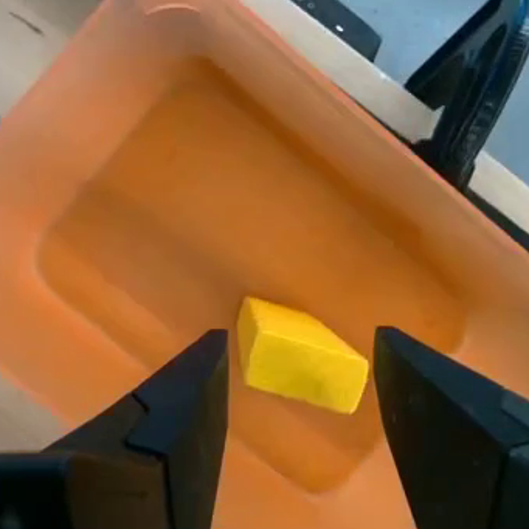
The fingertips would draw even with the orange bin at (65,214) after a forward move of 110mm.
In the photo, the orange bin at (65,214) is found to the left of the gripper.
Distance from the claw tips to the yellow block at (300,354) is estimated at 14mm.
